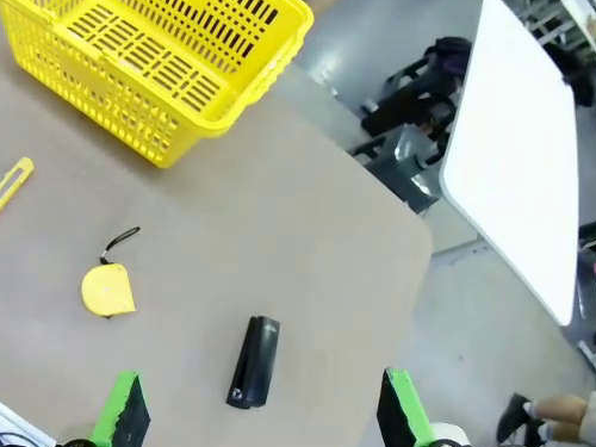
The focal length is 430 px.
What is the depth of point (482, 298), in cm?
208.5
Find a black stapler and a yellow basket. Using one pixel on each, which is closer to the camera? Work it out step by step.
Black stapler: pixel (250, 383), depth ≈ 49.6 cm
Yellow basket: pixel (160, 41), depth ≈ 60.9 cm
Comparison: 49.6 < 60.9
Answer: black stapler
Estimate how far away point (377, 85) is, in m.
2.171
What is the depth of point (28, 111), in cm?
50.6
